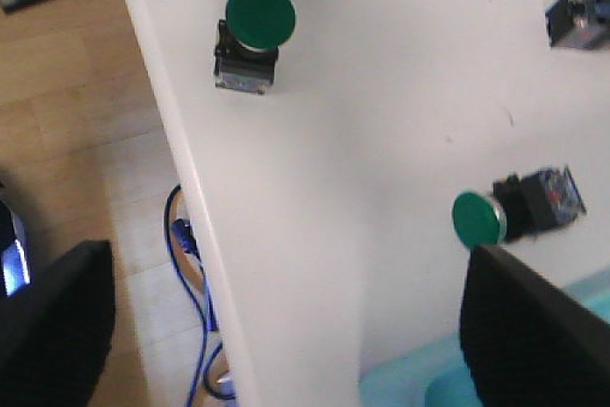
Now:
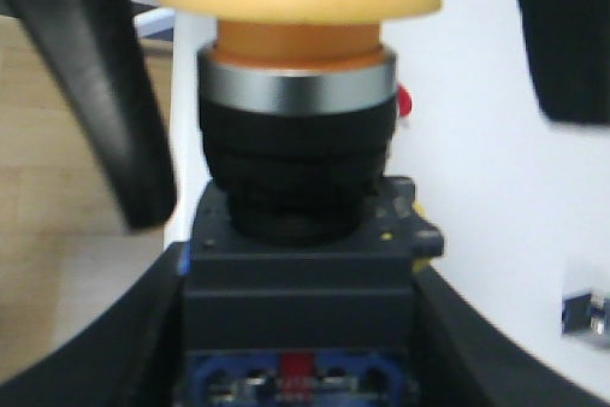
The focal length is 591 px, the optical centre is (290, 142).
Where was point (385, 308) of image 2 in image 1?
moved
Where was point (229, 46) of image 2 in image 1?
out of view
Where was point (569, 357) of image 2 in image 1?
[562, 66]
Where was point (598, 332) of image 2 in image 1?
[582, 28]
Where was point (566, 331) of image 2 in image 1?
[553, 43]
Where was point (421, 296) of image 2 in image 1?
on the gripper
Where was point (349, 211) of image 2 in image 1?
out of view
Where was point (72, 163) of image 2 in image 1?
[75, 80]
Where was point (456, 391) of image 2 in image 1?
on the gripper
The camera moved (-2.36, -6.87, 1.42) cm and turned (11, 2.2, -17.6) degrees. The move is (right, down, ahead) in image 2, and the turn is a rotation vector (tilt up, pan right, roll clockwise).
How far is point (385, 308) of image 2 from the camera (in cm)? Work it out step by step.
Same point in image 1: it moved, so can't triangulate
Estimated depth ≈ 8.7 cm
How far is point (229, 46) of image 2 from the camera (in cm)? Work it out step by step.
Same point in image 1: out of view, so can't triangulate
Estimated depth ≈ 8.5 cm
